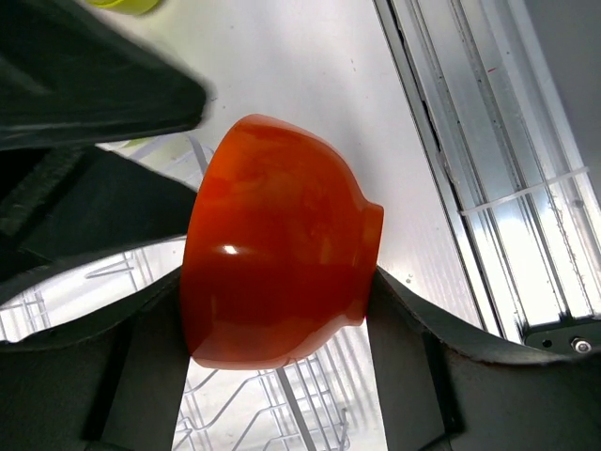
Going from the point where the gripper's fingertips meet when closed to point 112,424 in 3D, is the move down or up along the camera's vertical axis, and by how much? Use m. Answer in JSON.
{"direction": "down", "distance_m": 0.025}

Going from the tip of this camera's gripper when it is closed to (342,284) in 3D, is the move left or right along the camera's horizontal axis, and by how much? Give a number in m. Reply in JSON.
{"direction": "right", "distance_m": 0.021}

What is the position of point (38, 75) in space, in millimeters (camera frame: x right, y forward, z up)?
(-60, 83, 35)

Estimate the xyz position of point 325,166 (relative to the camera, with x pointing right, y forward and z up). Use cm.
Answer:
(0.9, 13.1, 2.2)

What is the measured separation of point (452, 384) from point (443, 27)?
32.0 centimetres

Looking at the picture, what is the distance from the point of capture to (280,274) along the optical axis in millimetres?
115

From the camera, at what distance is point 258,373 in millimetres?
375

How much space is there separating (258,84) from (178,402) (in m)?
0.318

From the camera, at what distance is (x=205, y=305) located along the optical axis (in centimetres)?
11.6

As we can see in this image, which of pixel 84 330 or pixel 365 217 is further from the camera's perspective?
pixel 365 217

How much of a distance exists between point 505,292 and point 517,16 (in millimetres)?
216

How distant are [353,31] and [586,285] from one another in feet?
0.925

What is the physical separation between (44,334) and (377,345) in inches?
3.73

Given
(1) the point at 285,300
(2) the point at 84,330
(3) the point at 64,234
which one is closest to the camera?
(2) the point at 84,330

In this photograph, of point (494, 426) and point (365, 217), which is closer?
point (494, 426)

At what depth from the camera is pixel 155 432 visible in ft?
0.334

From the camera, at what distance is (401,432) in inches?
3.77

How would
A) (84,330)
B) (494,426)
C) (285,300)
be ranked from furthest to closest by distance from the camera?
(285,300), (84,330), (494,426)

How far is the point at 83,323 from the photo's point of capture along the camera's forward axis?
0.085 meters

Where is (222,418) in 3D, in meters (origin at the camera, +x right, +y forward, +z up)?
(-0.083, 0.393, -0.205)

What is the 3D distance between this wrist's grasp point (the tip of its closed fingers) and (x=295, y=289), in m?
0.031

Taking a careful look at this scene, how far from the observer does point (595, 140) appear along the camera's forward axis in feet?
0.875

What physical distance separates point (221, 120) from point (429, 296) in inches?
10.51

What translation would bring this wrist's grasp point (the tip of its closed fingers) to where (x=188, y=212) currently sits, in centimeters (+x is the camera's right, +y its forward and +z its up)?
(-4.1, 0.6, 2.4)

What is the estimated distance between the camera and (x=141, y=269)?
427 millimetres

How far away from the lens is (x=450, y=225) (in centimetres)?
30.7

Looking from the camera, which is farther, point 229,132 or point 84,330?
point 229,132
